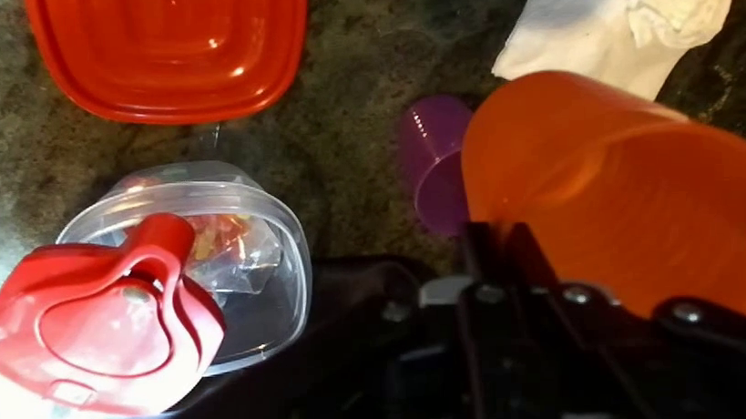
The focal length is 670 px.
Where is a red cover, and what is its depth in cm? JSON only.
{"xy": [105, 327], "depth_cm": 40.6}
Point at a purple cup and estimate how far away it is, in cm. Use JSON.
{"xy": [430, 145], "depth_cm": 43.9}
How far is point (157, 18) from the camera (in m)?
0.403
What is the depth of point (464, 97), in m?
0.499
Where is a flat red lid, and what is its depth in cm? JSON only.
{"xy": [170, 0], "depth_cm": 39.8}
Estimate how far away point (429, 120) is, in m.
0.461
